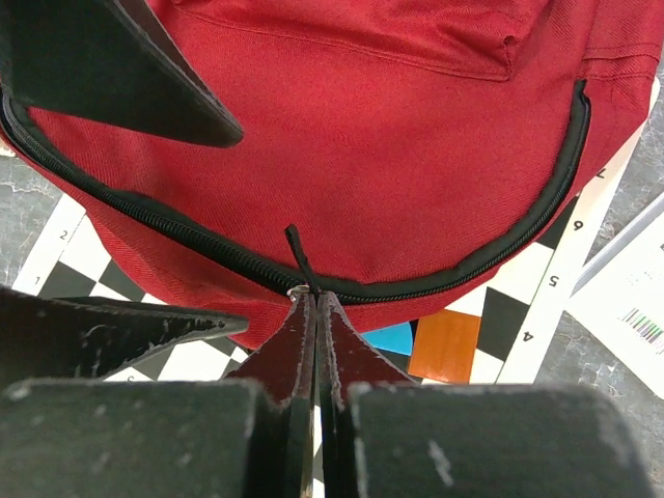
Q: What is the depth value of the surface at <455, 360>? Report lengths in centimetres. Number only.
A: 23.8
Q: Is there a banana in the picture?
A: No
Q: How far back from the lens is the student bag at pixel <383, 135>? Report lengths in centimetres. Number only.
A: 24.0
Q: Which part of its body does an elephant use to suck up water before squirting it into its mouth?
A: An elephant uses its trunk to suck up water.
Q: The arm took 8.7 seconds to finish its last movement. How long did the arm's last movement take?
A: The last movement took 8.7 seconds.
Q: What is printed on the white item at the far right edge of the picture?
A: A barcode
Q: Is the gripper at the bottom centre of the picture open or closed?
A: Closed
